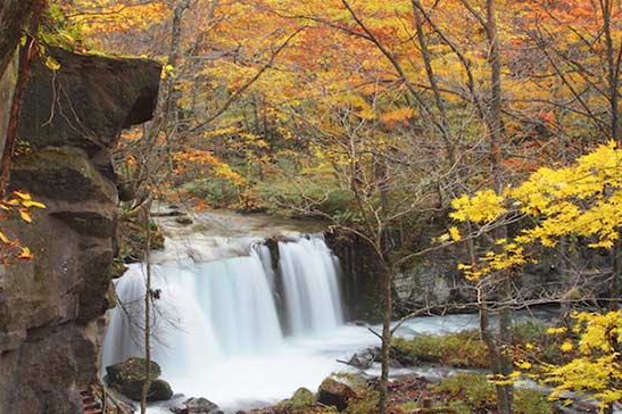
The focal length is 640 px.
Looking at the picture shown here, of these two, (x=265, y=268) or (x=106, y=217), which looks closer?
(x=106, y=217)

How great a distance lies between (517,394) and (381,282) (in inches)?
288

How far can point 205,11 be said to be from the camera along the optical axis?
1241 centimetres

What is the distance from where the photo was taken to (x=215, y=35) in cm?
1335

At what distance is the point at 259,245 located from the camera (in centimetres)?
1903

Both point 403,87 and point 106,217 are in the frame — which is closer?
point 106,217

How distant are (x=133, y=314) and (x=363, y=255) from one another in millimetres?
8761

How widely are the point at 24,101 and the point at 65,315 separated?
2.32 meters

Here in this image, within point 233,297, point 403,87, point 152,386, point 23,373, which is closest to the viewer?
point 23,373

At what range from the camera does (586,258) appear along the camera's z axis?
65.0ft

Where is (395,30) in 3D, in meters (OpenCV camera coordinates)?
(1.79, -3.76, 13.73)

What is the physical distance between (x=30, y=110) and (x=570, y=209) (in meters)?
5.55

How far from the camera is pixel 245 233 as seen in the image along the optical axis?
66.6 ft

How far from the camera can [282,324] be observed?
60.8ft

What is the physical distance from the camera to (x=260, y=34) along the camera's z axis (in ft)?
44.6

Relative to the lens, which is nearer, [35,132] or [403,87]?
[35,132]

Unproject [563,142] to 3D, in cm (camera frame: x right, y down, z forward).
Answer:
(436, -111, 1117)

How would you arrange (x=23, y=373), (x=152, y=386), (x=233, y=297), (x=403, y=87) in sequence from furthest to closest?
(x=233, y=297) > (x=152, y=386) > (x=403, y=87) > (x=23, y=373)

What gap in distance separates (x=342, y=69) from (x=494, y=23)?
3.24m

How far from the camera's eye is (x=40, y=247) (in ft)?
21.4

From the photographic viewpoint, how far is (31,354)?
6.50 metres

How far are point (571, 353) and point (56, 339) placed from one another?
1347 cm

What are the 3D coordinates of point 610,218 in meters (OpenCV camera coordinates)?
(2.62, 0.10, 5.67)
